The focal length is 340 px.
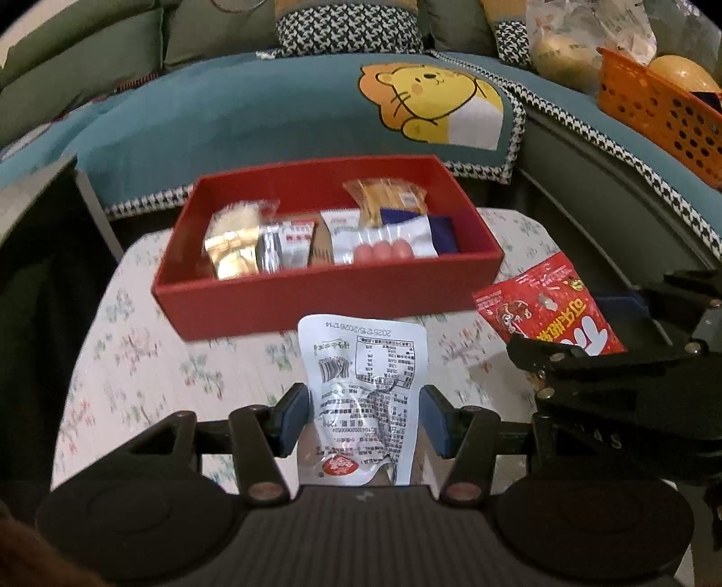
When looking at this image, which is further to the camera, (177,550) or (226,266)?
(226,266)

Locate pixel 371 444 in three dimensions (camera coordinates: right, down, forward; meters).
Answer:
(0.003, 0.058, 0.142)

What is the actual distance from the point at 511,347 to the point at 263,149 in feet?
1.325

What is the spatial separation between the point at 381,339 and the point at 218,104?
0.413m

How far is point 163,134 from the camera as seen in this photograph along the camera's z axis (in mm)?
357

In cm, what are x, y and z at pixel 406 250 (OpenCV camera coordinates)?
(3.6, -5.5, 28.5)

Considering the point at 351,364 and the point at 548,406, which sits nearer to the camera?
the point at 548,406

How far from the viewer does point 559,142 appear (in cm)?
41.4

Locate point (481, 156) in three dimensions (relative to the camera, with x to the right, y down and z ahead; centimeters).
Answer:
(18.8, -25.3, 47.9)

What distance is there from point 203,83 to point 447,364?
0.539 metres

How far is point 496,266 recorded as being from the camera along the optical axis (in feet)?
0.851

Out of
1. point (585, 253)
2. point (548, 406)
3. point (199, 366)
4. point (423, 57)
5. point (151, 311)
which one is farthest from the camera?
point (423, 57)

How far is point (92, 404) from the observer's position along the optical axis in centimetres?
23.1

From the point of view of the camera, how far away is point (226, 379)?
0.256 metres

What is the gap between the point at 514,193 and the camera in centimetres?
58.3

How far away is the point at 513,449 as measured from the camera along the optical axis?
0.091 meters

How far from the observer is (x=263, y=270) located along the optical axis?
0.273 m

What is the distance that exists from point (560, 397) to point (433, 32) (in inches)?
41.30

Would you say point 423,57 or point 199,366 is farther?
point 423,57

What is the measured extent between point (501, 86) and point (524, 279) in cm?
47.6

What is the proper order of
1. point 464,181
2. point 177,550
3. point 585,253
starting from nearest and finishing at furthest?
point 177,550 → point 585,253 → point 464,181

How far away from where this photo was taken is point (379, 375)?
0.155 metres

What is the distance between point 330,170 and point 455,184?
141 millimetres
